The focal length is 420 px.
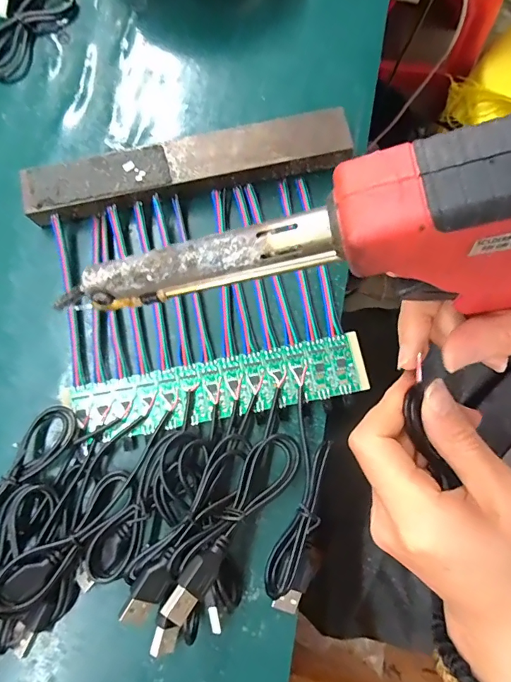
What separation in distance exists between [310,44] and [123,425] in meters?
0.268

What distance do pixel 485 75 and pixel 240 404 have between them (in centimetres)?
120.4

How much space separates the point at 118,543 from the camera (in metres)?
0.206

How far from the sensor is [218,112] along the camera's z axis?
10.37 inches

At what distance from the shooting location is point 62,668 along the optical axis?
20.9 centimetres

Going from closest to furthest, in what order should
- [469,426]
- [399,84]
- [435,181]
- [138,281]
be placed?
[435,181], [138,281], [469,426], [399,84]

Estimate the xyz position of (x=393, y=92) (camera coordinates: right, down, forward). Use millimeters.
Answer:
(320, -576, 970)

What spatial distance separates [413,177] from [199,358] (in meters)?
0.156

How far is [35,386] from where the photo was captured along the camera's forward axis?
0.234m

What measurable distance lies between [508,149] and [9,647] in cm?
28.1

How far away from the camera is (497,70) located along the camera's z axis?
3.338ft

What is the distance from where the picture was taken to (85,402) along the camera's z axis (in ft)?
0.755

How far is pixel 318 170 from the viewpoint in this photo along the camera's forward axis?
0.251 meters

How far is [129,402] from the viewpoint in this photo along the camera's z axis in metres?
0.229

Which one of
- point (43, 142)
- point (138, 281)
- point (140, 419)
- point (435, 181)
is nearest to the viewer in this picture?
point (435, 181)

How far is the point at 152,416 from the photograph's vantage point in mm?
227

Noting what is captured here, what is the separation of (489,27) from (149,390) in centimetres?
115.0

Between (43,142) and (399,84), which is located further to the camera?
(399,84)

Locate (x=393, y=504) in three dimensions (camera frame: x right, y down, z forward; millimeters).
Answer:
(54, 64, 165)

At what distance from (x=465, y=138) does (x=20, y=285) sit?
0.238m

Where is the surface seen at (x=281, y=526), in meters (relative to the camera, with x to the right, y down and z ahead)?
(0.014, 0.097, 0.220)

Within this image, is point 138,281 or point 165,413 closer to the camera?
point 138,281

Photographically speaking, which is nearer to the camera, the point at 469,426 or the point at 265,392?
the point at 469,426
